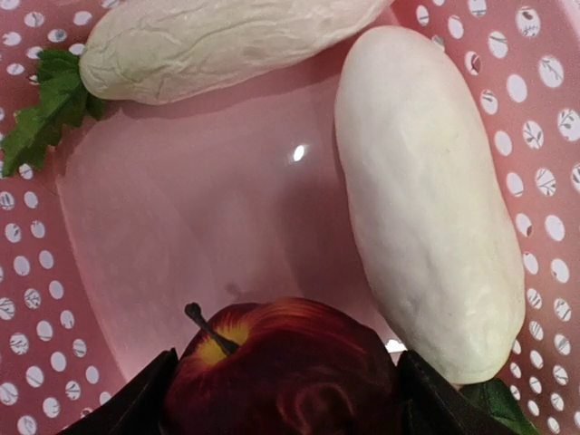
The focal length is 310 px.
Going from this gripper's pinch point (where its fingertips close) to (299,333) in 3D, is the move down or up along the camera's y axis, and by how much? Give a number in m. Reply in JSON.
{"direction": "up", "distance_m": 0.021}

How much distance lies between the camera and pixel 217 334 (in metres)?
0.083

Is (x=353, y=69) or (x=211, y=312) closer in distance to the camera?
(x=353, y=69)

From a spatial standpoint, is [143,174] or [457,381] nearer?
[457,381]

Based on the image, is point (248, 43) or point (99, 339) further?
point (99, 339)

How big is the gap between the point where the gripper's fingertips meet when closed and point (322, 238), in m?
0.054

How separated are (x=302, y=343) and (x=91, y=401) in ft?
0.371

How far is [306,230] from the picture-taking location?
126 mm

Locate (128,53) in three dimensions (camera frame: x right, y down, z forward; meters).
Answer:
(-0.055, -0.055, 0.087)

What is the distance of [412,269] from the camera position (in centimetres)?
8.1

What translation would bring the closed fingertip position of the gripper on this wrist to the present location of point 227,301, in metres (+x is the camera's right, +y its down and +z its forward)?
(-0.026, -0.014, 0.035)

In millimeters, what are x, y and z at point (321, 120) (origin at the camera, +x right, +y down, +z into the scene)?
(14, -39, 124)

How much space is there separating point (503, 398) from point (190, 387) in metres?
0.109

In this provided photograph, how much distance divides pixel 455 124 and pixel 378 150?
0.92 inches

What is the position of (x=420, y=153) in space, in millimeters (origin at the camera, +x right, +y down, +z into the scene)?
(35, -16, 76)

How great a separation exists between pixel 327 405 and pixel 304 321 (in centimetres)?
2.4

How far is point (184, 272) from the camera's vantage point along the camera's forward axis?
5.09 inches

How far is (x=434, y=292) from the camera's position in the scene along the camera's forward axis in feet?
0.256

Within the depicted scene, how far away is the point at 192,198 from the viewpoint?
12.8cm

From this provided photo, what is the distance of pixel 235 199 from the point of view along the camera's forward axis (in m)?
0.127

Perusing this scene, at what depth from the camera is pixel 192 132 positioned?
0.126 m

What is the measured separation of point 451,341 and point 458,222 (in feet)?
0.117

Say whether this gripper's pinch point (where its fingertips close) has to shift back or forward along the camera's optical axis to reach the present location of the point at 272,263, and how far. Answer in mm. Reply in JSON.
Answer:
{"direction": "forward", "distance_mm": 33}

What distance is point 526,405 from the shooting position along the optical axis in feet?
0.306

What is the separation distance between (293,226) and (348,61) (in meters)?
0.067
